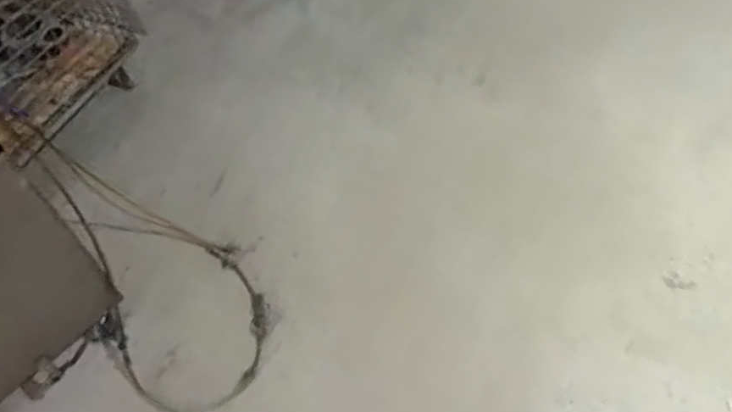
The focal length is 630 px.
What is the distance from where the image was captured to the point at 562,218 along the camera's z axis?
184.1cm

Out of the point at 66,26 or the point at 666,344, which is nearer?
the point at 666,344

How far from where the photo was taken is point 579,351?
1632 millimetres

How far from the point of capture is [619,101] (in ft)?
6.63

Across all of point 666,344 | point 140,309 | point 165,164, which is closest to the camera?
point 666,344

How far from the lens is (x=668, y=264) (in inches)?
67.71

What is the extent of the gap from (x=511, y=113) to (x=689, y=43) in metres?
0.61

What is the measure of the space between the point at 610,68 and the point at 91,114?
1.80 m

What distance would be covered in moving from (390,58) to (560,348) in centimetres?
125.3

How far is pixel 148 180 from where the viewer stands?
2156 millimetres

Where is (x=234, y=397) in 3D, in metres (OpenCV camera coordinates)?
(-0.342, 0.492, 1.633)

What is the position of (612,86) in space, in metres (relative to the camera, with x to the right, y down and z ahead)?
(0.802, -0.391, 2.035)

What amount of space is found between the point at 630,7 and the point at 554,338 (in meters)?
1.15

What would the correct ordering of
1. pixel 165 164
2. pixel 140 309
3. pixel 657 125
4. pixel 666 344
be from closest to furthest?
1. pixel 666 344
2. pixel 140 309
3. pixel 657 125
4. pixel 165 164

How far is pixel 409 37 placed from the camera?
7.773ft

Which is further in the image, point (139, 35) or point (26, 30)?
point (139, 35)

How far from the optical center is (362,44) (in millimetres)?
2430

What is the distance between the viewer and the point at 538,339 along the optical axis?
1670 mm

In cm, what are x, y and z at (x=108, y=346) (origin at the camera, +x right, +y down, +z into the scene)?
(-70.3, 37.9, 171.1)

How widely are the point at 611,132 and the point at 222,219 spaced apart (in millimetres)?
1248

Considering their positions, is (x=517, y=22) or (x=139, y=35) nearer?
(x=517, y=22)

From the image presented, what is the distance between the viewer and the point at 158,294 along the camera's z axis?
179.6cm

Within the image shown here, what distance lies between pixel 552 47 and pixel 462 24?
31.7 centimetres
